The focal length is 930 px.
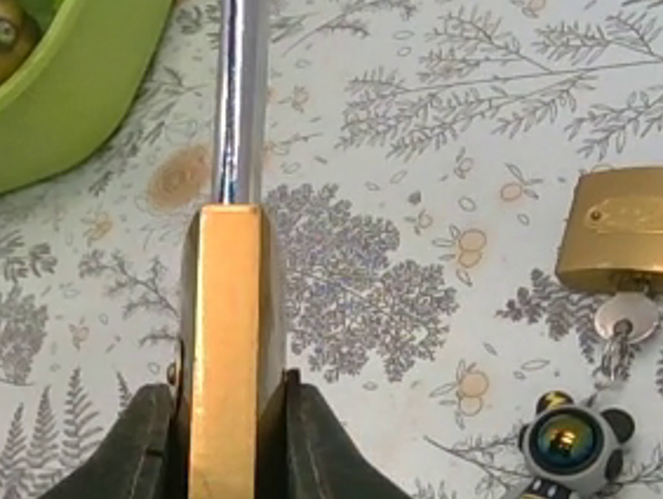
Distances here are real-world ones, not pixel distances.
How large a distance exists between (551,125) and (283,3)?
0.20 m

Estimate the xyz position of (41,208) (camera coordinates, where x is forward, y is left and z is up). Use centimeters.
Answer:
(52.8, 17.0, 2.4)

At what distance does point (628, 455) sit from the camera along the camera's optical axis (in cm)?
28.6

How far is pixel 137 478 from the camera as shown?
0.325 ft

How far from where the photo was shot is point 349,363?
14.05 inches

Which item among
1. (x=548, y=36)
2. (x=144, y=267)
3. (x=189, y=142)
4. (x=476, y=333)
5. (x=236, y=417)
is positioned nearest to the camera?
(x=236, y=417)

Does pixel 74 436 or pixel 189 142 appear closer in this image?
pixel 74 436

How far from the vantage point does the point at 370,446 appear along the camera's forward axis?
0.33m

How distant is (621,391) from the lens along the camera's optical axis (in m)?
0.30

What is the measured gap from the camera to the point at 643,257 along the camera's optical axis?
0.30 metres

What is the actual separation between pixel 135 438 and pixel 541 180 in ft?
0.88

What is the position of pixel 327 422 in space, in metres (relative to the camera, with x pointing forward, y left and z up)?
(0.125, 0.001, -0.024)

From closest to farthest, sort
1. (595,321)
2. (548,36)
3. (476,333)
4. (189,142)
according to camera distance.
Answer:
(595,321) → (476,333) → (548,36) → (189,142)

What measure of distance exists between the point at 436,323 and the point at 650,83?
11.8 centimetres

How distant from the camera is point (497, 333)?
331 mm

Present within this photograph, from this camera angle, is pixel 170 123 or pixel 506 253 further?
pixel 170 123

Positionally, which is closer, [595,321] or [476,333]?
[595,321]

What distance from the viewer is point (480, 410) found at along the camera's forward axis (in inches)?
12.51

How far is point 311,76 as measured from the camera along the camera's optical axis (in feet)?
1.51

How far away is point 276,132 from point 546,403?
0.21 m

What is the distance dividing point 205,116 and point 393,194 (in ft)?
0.47

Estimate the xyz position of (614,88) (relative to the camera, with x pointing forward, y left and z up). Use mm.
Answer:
(362, -106, 60)

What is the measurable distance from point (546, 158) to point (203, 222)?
259 millimetres
